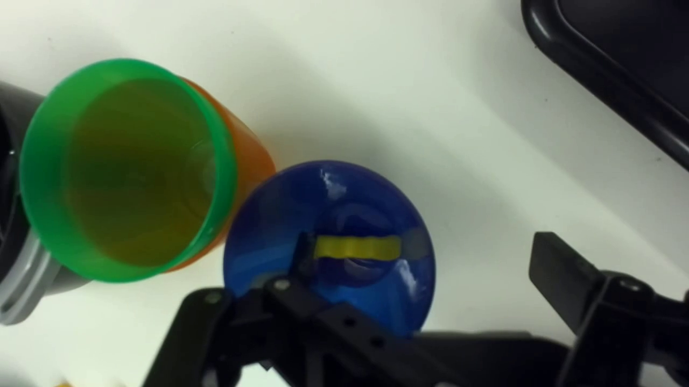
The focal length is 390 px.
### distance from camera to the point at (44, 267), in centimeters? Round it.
16 cm.

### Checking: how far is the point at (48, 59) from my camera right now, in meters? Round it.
0.24 m.

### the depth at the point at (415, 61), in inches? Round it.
8 in.

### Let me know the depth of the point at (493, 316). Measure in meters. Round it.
0.20 m.

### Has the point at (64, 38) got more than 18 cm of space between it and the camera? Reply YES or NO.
YES.

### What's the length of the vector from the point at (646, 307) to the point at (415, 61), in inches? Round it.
6 in.

